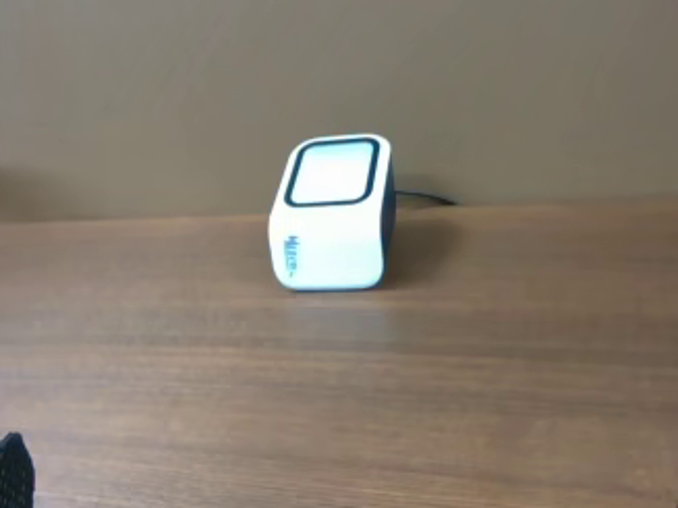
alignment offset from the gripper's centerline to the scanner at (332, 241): 2.1 centimeters left, 15.1 centimeters down
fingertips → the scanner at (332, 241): 41.8 centimeters
